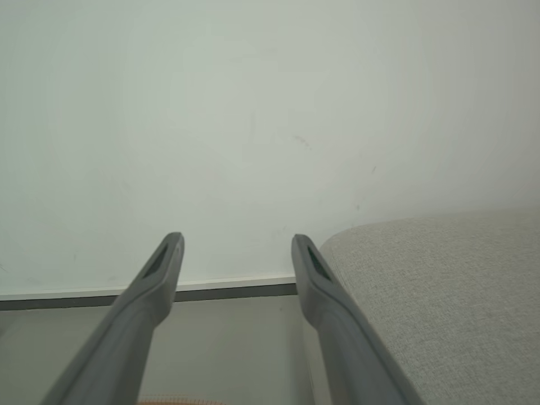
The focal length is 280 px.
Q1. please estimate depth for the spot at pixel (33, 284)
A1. 0.743 m

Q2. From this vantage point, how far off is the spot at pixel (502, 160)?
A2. 0.659 m

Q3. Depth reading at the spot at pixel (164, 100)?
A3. 0.575 m

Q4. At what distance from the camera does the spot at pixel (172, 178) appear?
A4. 0.641 m

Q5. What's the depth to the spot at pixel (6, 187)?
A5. 0.624 m

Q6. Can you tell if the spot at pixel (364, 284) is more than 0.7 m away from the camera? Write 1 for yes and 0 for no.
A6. 0

